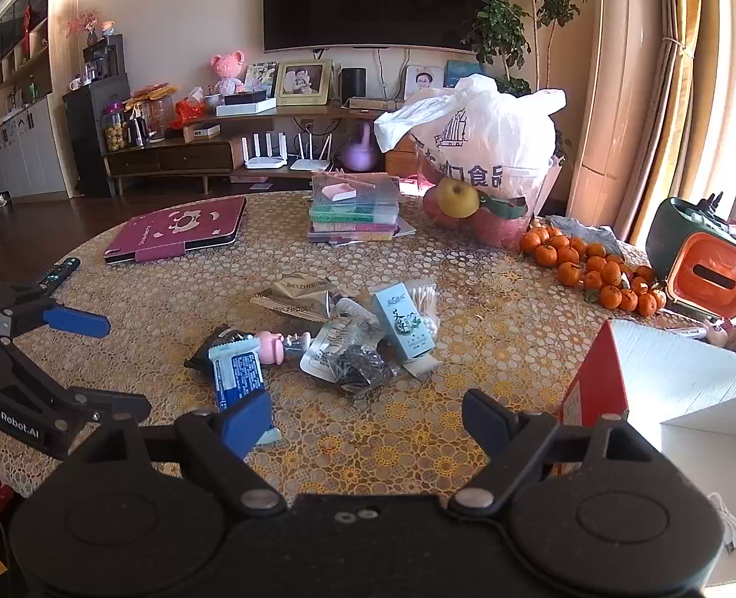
[INFO] camera range to the spot at [280, 33] (cm): 157
[INFO] the spot at [244, 140] distance to camera (cm): 182
[INFO] range to the spot at [165, 145] (cm): 182
[INFO] the spot at [360, 338] z-depth (cm): 35
[INFO] depth of the spot at [571, 402] (cm): 28
